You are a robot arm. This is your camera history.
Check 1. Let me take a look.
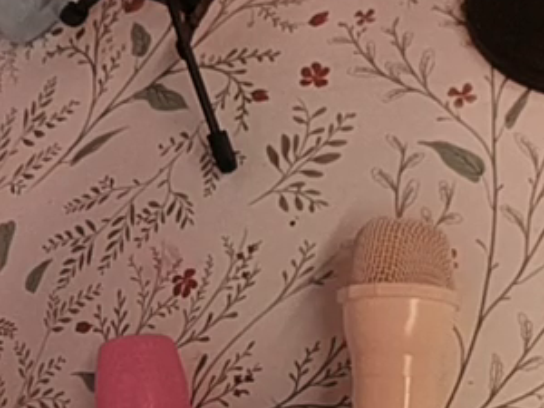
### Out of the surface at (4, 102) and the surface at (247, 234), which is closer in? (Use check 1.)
The closer one is the surface at (247, 234).

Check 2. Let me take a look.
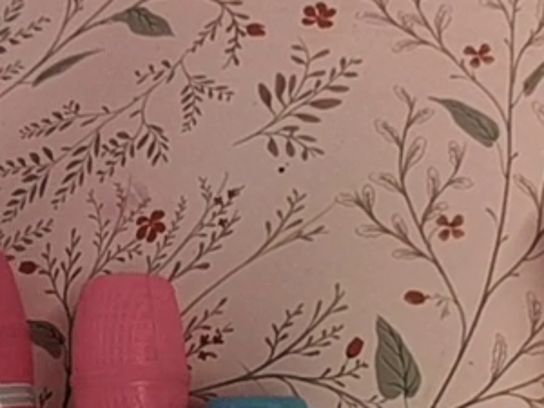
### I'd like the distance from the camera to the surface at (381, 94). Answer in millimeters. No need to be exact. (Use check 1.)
311 mm or so.

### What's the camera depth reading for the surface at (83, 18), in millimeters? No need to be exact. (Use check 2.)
The surface at (83, 18) sits about 323 mm away.

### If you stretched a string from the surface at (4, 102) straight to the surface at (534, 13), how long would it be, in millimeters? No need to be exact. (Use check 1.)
340 mm or so.

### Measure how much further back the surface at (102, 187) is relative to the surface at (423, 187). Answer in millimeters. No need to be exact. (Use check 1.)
Around 62 mm deeper.

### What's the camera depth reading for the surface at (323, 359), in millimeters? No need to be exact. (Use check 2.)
Looks like 233 mm.

